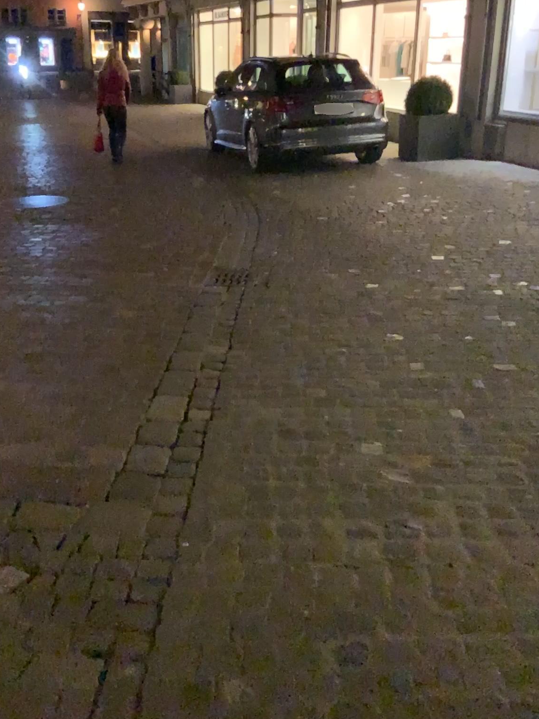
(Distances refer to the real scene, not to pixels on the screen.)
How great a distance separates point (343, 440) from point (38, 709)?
1470mm

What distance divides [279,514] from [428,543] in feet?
1.50

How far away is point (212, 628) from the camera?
1908 mm

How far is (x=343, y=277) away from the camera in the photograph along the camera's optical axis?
4.93m

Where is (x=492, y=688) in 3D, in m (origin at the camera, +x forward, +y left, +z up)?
(1.69, -0.49, -0.72)

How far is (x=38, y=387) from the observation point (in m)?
3.23

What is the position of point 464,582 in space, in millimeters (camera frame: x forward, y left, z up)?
(2031, -514, -587)

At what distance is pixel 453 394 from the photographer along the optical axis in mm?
3192

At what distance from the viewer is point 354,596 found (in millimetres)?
1994

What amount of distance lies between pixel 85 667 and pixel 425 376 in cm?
205

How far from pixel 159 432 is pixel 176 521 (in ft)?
1.97

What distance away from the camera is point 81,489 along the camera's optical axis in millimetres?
2495

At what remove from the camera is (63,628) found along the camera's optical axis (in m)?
1.91

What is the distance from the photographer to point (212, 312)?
14.0 ft

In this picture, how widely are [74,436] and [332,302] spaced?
205 cm

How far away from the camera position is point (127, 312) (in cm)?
422

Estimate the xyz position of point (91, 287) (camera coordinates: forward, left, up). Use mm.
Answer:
(4627, 1099, 443)

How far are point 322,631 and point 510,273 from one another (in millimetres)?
3527
